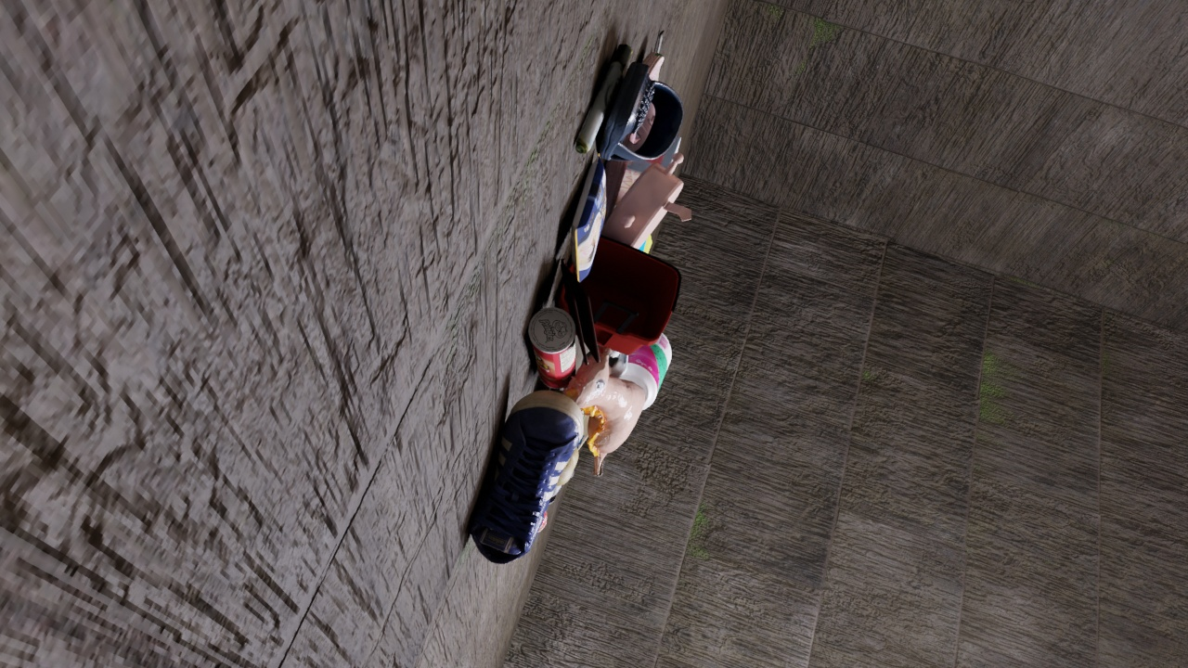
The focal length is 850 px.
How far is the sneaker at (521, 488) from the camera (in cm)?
98.3
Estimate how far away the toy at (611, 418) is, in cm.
119.3
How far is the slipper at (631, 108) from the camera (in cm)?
96.9
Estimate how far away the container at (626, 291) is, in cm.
109.2
